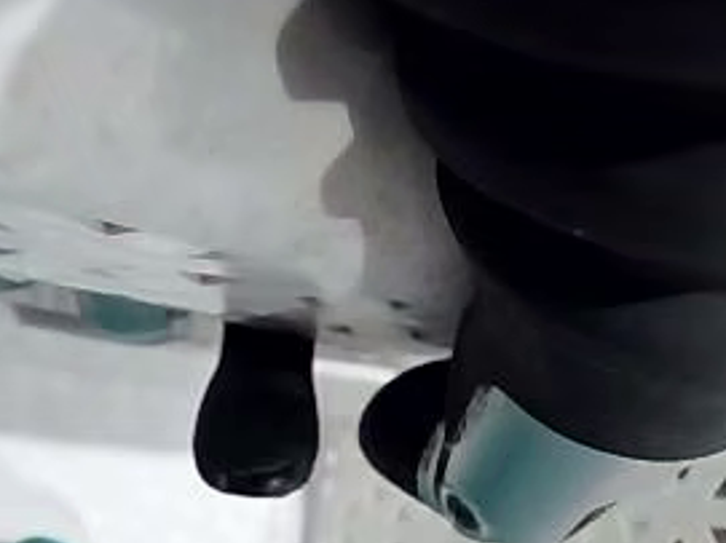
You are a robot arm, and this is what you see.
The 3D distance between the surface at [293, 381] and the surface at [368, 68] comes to 0.073m.
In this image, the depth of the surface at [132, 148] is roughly 0.058m.
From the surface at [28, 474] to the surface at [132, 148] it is 0.163m.
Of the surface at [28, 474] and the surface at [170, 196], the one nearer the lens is the surface at [170, 196].
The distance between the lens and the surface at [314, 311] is 0.099m.
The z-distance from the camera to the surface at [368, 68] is 0.064m.
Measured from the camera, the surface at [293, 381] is 0.129m away.
